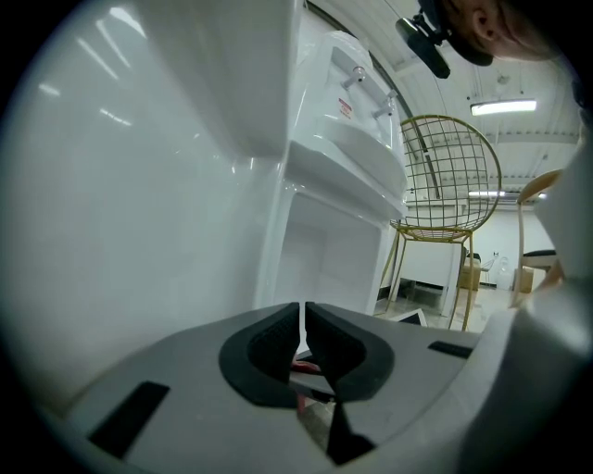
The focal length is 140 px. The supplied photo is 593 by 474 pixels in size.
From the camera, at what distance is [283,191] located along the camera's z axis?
0.530 ft

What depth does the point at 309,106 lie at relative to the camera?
132 millimetres

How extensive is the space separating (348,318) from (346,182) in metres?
0.168

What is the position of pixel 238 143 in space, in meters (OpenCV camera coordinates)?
(-0.044, -0.067, 0.087)

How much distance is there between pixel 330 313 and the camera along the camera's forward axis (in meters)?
0.083

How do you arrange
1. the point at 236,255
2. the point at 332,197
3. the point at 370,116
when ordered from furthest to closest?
the point at 370,116, the point at 332,197, the point at 236,255

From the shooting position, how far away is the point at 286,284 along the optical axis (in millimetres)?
357

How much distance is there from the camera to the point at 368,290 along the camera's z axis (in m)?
0.282

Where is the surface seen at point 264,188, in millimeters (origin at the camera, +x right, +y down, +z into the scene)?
(-28, -39, 112)

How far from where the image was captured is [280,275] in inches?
13.68

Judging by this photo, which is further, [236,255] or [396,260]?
[396,260]

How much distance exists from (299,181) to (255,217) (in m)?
0.091

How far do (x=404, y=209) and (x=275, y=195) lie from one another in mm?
280

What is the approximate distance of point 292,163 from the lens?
157 millimetres

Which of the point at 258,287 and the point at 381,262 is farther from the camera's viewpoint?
the point at 381,262

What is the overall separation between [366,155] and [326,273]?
318 millimetres

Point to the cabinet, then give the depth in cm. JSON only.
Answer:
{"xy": [324, 259], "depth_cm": 40.4}

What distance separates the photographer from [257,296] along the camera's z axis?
11.4 cm
